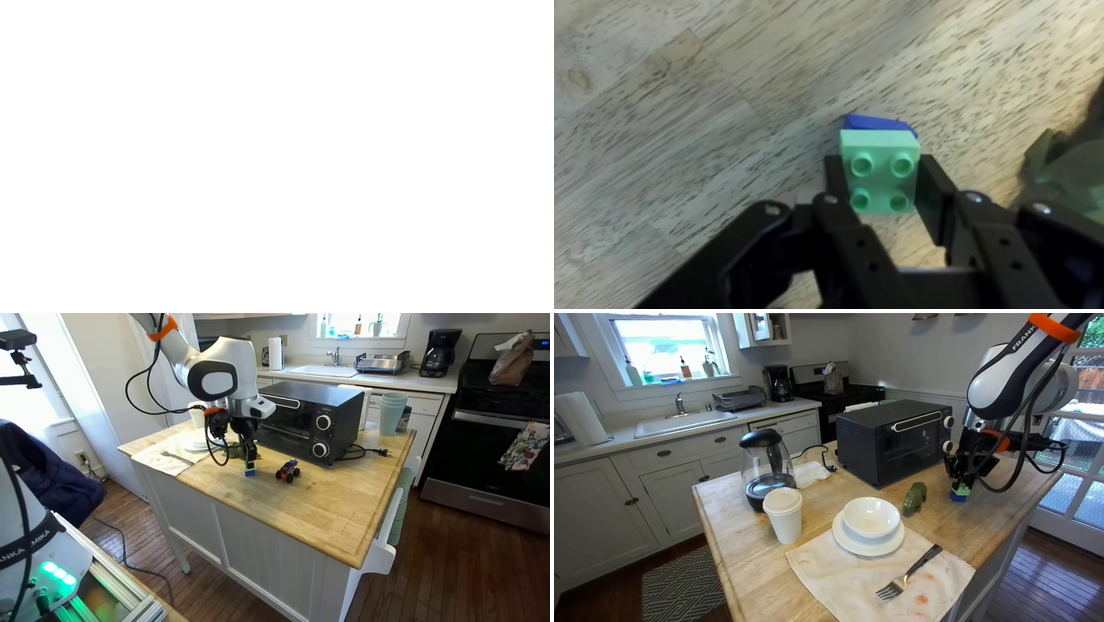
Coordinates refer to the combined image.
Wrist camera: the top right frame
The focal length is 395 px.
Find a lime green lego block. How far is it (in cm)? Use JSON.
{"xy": [881, 182], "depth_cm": 16.2}
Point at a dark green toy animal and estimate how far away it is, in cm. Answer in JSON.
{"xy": [1097, 173], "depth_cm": 17.0}
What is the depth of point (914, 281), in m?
0.092
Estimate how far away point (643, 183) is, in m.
0.196
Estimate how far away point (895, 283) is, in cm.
8.2
